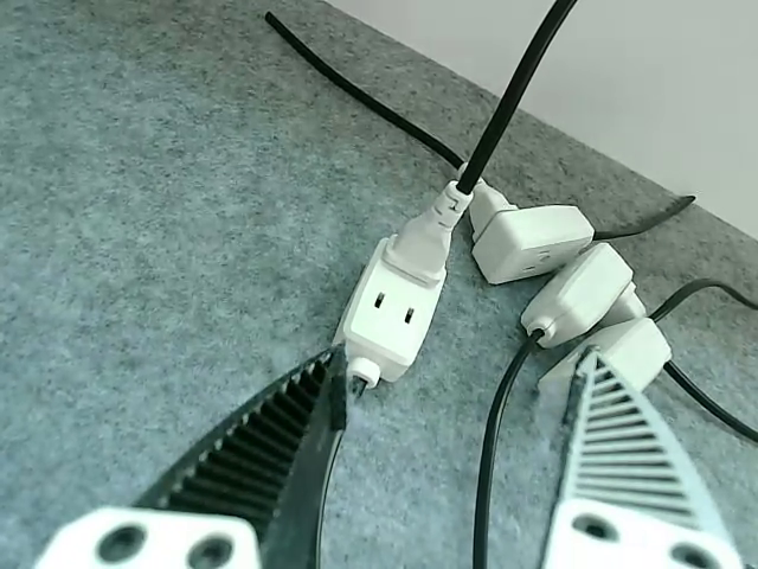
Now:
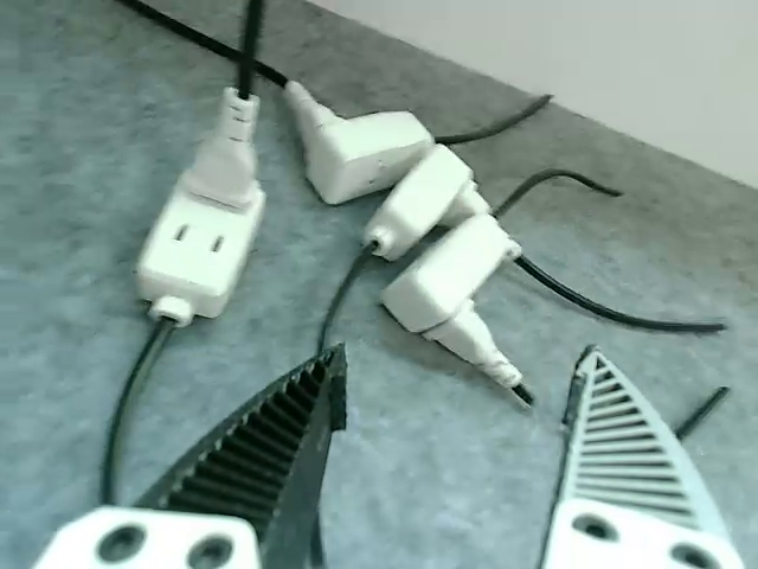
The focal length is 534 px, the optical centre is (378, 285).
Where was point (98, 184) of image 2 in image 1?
[298, 239]
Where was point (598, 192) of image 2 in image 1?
[743, 305]
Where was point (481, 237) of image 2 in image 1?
[646, 342]
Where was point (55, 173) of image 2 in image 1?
[264, 225]
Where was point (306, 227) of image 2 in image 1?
[468, 302]
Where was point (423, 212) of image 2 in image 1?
[590, 309]
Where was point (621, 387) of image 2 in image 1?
on the gripper
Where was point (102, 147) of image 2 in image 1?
[302, 205]
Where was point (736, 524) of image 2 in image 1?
out of view
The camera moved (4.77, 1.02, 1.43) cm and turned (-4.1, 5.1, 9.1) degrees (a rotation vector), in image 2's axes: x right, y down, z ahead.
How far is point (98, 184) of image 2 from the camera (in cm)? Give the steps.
In image 1: (298, 239)
Lens distortion: small
Corrected for the turn = (298, 239) rotated by (4.1, -5.1, -9.1) degrees = (238, 217)
Disparity in x = 238 − 98 = 140 px
Pixels from centre = 238 − 378 = -140 px
Depth = (focal length × move right − pixels from centre × move ahead) ÷ disparity = (534 × 4.77 − (-140) × 1.43) ÷ 140 = (2547.18 − (-200.2)) ÷ 140 = 2747.38 ÷ 140 = 19.6 cm
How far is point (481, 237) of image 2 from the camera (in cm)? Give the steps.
In image 1: (646, 342)
Lens distortion: small
Corrected for the turn = (646, 342) rotated by (4.1, -5.1, -9.1) degrees = (591, 265)
Disparity in x = 591 − 481 = 110 px
Pixels from centre = 591 − 378 = 213 px
Depth = (focal length × move right − pixels from centre × move ahead) ÷ disparity = (534 × 4.77 − 213 × 1.43) ÷ 110 = (2547.18 − 304.59) ÷ 110 = 2242.59 ÷ 110 = 20.4 cm
